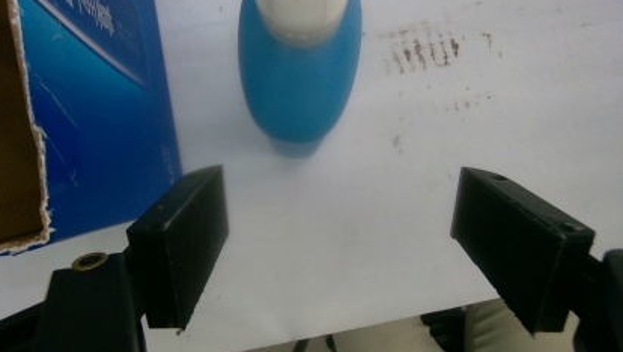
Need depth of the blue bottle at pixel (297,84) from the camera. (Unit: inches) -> 5
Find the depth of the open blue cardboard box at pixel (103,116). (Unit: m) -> 0.18
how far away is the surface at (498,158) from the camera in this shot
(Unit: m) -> 0.30
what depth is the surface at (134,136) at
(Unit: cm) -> 21
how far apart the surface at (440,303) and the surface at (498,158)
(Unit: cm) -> 15
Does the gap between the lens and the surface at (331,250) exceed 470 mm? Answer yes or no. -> No.
